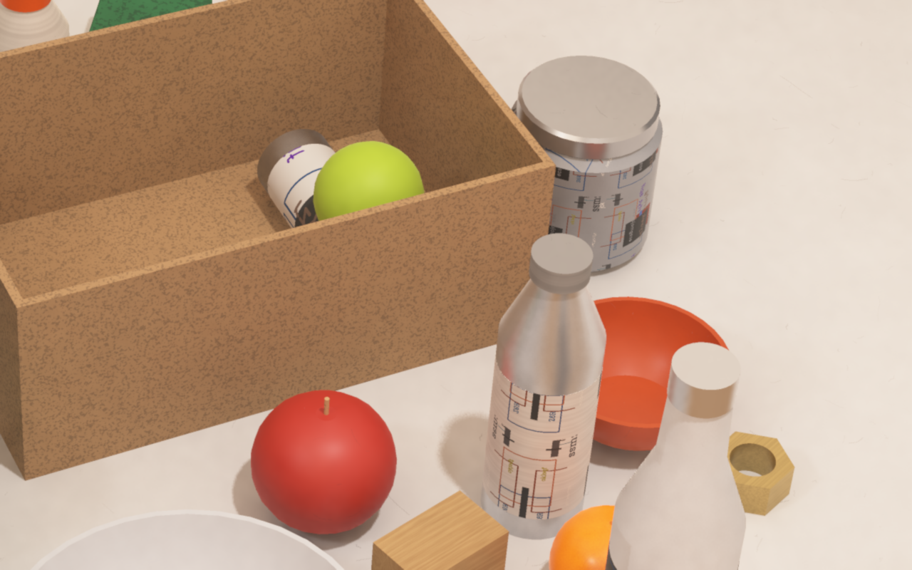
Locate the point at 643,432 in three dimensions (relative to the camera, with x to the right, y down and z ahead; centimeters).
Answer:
(9.7, 7.7, 145.2)

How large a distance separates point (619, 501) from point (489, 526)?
133 millimetres

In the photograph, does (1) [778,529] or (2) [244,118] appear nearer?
(1) [778,529]

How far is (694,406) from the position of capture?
3.942 ft

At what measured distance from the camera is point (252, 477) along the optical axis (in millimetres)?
1416

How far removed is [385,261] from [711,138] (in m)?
0.31

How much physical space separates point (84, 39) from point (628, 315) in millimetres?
335

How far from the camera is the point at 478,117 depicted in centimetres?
154.5

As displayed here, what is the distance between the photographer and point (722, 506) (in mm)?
1240

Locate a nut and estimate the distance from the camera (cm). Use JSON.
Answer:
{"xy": [764, 464], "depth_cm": 148.0}

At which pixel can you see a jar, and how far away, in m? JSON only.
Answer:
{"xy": [596, 149], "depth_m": 1.538}

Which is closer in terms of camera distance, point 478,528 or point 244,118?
point 478,528

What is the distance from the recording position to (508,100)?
5.638ft

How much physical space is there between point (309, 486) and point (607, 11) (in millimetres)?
520

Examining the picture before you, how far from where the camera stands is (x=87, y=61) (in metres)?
1.55

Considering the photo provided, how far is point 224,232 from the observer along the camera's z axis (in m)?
1.60

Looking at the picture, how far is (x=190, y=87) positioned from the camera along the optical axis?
1594mm

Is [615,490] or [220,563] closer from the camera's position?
[220,563]

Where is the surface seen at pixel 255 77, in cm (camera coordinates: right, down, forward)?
(-11.6, -12.0, 161.2)
